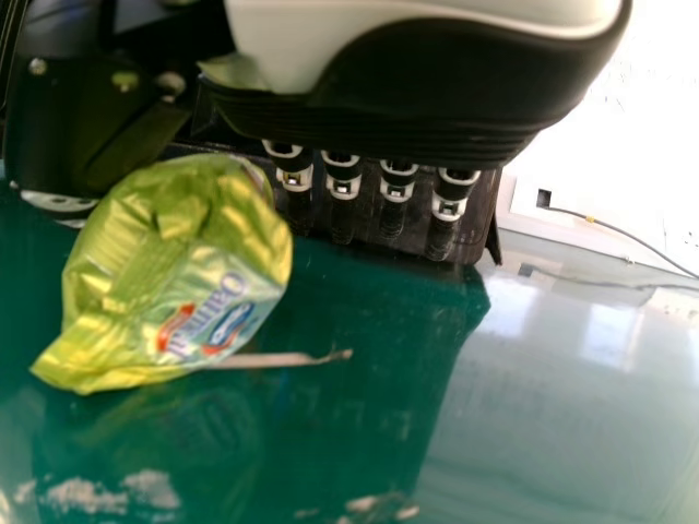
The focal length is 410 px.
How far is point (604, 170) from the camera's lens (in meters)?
0.693

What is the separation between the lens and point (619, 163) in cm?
68.1

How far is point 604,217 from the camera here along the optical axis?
71.1cm

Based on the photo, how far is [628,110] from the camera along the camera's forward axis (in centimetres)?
65.2

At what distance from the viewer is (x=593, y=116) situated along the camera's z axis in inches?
26.55

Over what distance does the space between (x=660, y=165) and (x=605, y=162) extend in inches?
4.39

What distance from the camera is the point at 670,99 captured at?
61.9cm

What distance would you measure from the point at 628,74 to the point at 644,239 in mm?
315

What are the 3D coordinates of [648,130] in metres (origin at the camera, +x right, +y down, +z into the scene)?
(0.502, -0.235, 0.649)

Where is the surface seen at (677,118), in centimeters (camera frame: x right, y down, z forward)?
(56.0, -25.9, 62.3)

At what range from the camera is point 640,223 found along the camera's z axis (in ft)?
2.264

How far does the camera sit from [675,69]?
0.598 m

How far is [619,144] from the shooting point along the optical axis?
67.4cm

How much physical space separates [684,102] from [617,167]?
0.192 meters

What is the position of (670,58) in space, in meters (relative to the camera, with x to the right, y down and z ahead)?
(0.542, -0.370, 0.595)

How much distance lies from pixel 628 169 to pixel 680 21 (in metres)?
0.320
